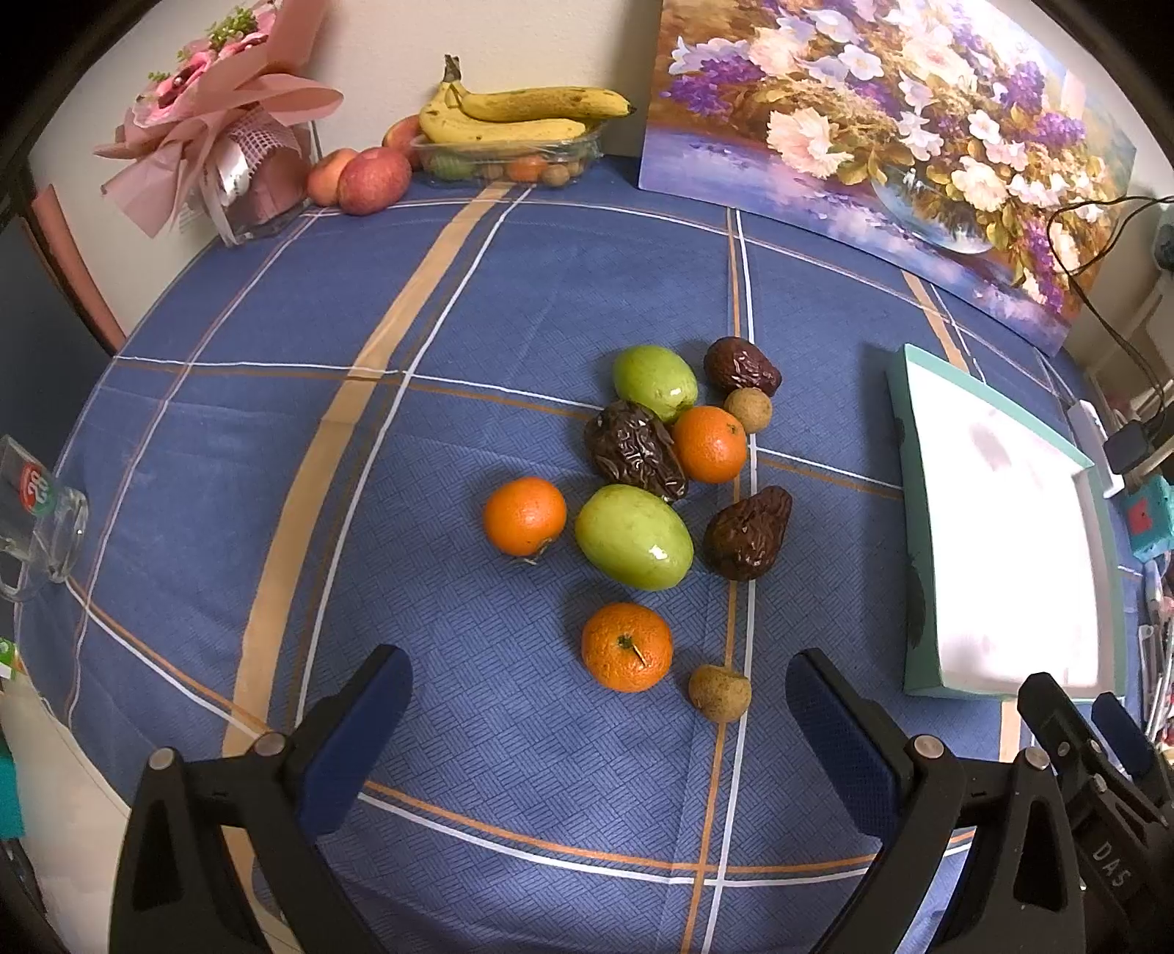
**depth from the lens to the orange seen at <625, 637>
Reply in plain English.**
About 16.4 centimeters.

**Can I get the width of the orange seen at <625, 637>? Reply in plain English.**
My estimate is 3.5 centimeters.

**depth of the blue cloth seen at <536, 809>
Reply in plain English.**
Roughly 15.6 centimeters from the viewpoint.

